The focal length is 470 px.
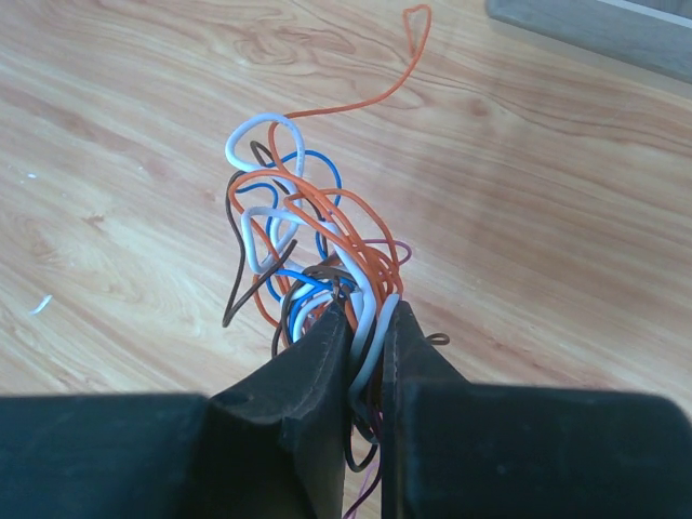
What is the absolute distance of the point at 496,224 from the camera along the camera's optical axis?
242 millimetres

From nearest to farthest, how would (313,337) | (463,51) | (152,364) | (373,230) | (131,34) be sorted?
(313,337) → (463,51) → (373,230) → (131,34) → (152,364)

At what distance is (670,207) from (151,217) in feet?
1.055

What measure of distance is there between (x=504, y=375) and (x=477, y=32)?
7.24 inches

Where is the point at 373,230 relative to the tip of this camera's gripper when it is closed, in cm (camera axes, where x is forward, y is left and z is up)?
(12.3, -1.1, 3.4)

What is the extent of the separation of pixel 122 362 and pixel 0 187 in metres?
0.184

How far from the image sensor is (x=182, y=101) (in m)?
0.318

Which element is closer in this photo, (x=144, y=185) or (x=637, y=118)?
(x=637, y=118)

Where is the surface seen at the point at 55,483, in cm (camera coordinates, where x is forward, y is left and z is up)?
(3.1, 1.9, -1.5)

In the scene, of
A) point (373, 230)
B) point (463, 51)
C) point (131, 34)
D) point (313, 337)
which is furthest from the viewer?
point (131, 34)

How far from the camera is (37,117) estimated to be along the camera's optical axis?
37.8cm

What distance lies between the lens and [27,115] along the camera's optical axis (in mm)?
382

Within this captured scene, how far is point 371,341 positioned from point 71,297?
350mm

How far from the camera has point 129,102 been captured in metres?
0.337

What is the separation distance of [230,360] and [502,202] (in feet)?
0.691

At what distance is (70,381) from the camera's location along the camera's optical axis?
1.318ft

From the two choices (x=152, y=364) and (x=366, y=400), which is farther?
(x=152, y=364)

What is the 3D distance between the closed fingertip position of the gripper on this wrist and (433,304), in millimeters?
122

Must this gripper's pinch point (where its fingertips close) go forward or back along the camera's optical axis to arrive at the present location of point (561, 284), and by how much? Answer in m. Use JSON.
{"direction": "forward", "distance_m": 0.083}

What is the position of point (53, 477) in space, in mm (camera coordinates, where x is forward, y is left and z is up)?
(32, 19, -14)

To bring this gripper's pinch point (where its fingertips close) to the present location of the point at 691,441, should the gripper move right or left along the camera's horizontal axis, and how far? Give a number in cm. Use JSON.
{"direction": "right", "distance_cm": 1.7}

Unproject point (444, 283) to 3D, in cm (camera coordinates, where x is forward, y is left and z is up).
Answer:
(25.8, -5.6, -1.4)

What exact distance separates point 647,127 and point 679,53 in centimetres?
3.7

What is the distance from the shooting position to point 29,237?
1.310 ft

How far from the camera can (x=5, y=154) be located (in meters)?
0.398

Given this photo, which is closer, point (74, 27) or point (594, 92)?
point (594, 92)

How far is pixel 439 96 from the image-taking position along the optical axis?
0.246 m
